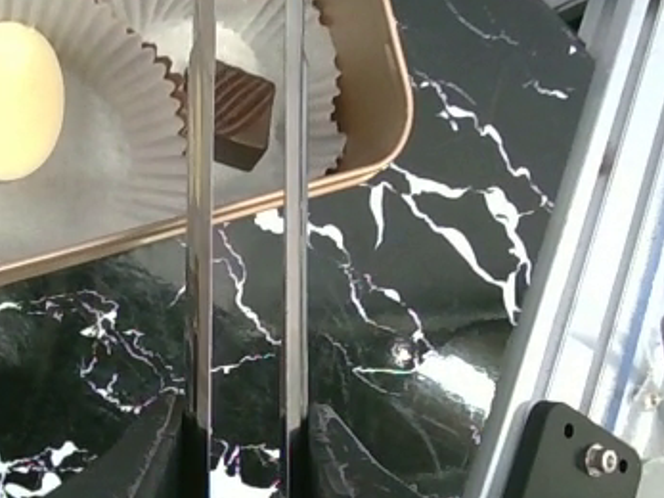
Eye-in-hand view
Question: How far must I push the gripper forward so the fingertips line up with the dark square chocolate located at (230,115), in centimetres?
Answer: 10.8

